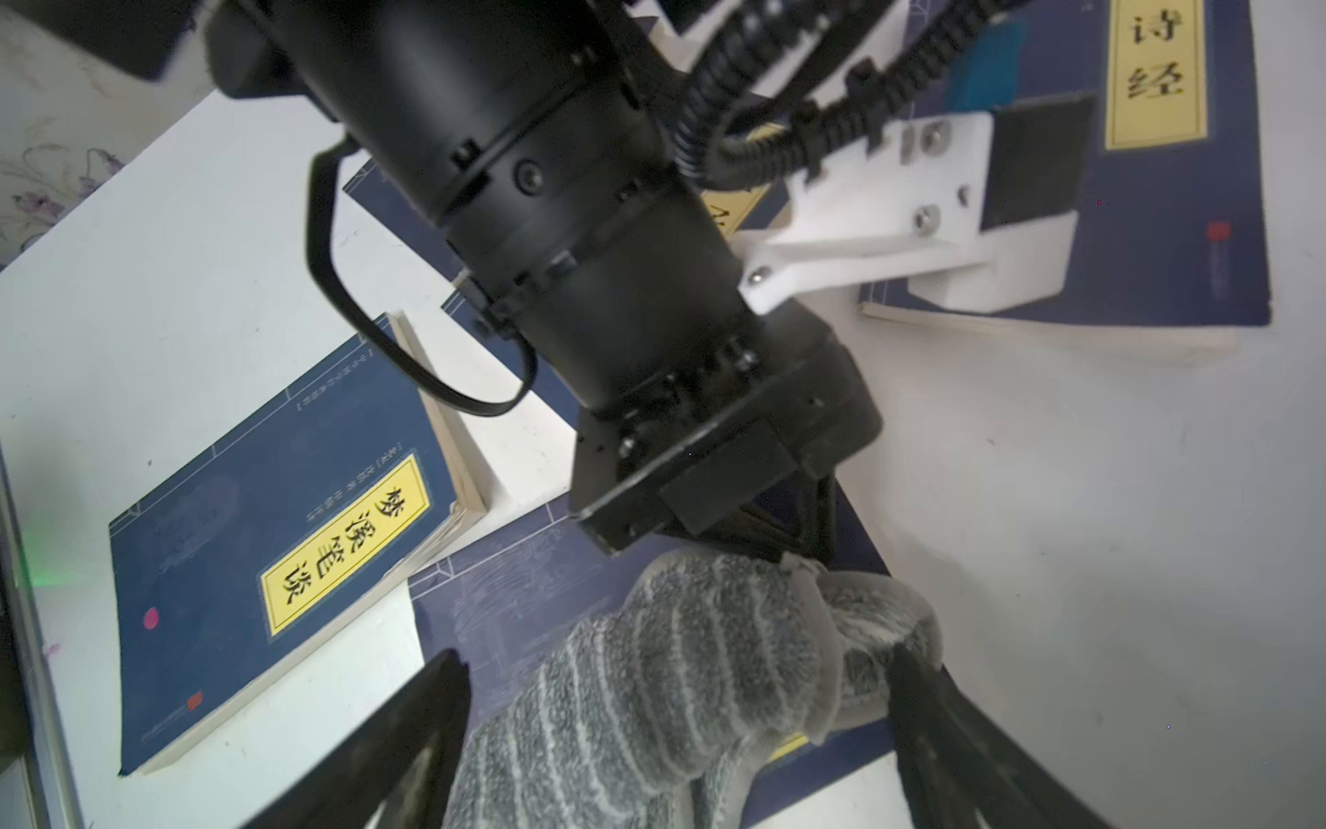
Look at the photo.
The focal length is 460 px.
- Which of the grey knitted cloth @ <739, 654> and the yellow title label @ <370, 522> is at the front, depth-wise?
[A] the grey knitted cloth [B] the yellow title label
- A
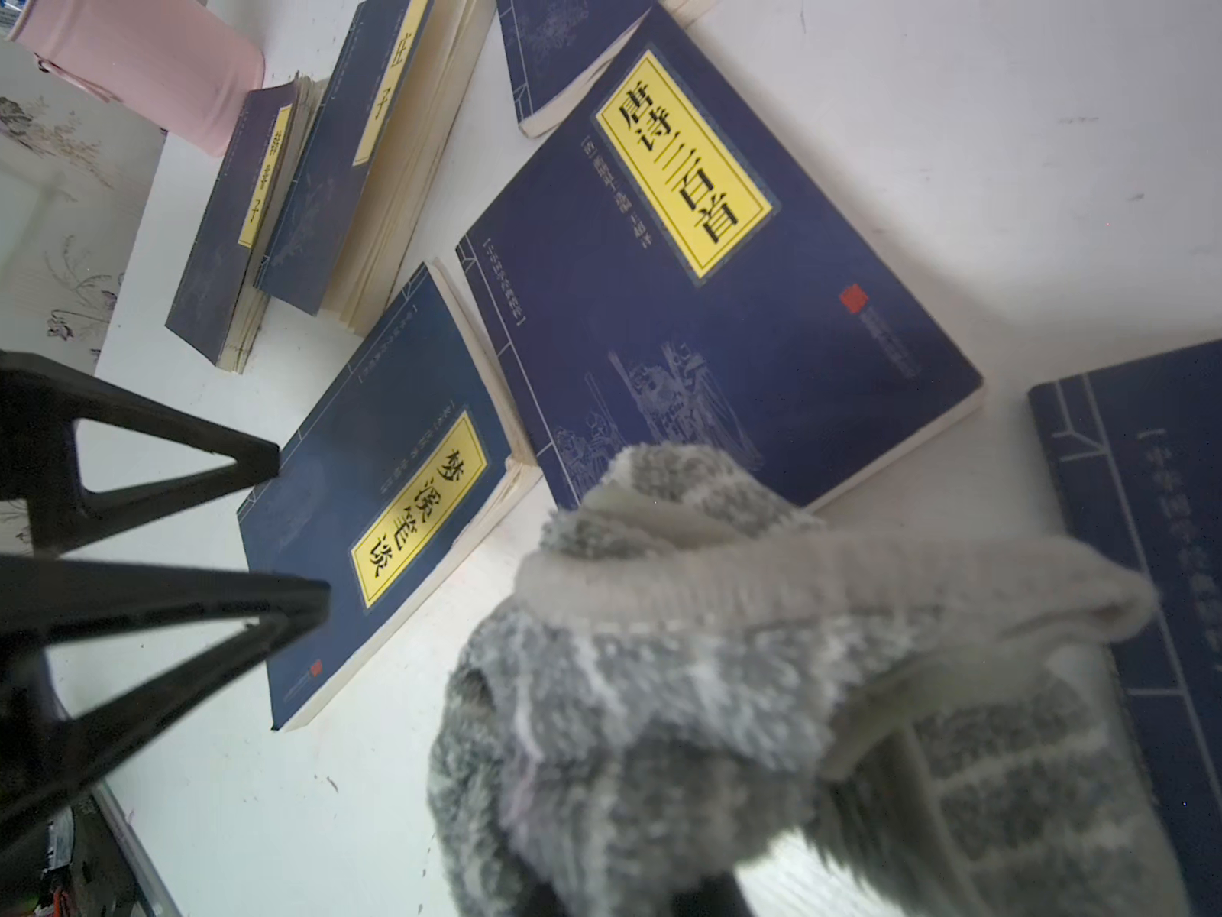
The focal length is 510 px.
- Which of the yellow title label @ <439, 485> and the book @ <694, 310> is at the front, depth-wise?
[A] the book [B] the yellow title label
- A
